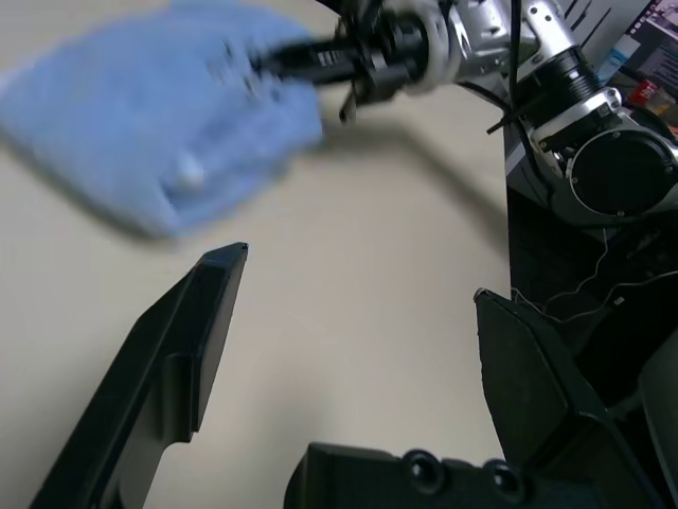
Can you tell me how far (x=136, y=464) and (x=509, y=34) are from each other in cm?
34.6

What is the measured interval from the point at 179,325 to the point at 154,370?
0.01m

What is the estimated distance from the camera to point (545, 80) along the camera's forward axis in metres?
0.32

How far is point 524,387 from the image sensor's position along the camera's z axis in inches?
3.71

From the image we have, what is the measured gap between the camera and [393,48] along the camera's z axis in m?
0.28

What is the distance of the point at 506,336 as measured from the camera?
0.10 metres

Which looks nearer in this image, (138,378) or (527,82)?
(138,378)

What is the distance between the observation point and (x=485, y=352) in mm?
114

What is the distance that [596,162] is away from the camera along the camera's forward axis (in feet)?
1.00

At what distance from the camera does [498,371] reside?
107mm

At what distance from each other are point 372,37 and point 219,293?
0.25 m

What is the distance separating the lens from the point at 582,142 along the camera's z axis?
1.025 ft

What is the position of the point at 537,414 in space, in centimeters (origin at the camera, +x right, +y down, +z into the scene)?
(4.2, 3.3, 8.8)

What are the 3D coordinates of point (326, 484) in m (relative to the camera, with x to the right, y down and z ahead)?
(-0.002, 0.030, 0.056)

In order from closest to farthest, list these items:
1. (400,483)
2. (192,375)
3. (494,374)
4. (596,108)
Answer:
(400,483) → (192,375) → (494,374) → (596,108)

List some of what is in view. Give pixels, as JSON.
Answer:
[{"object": "towel", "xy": [149, 127]}]

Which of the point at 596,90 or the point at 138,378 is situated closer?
the point at 138,378
